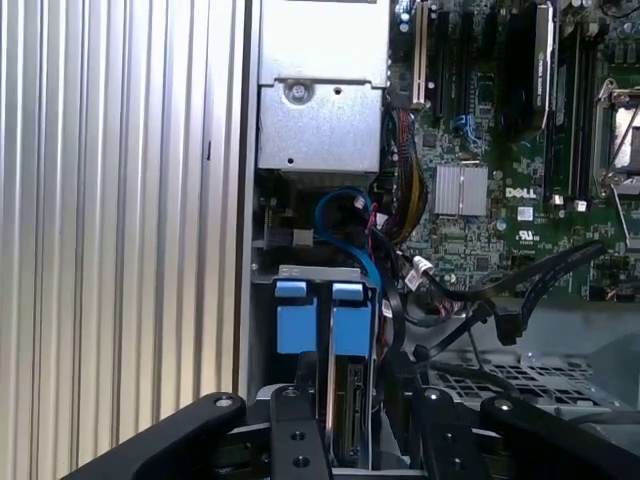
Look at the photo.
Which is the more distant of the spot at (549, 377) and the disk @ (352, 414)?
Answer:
the spot at (549, 377)
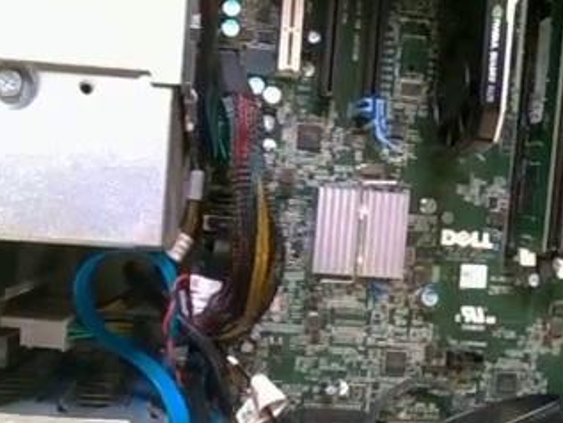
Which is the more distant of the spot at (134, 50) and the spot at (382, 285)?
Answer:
the spot at (382, 285)
